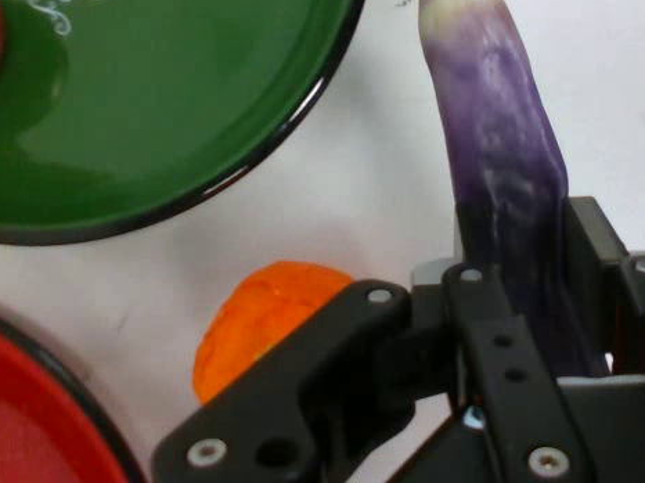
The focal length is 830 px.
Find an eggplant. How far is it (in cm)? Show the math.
Pixel: (507, 161)
Edges: (448, 161), (555, 138)
Size in the image = sqrt((555 - 448)^2 + (161 - 138)^2) = 109 px
True size: about 2.5 cm
Depth = focal length * true size / size in the image = 830 * 2.5 / 109 = 19.0 cm
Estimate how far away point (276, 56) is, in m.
0.308
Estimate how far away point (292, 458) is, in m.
0.105
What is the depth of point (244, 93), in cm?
30.7
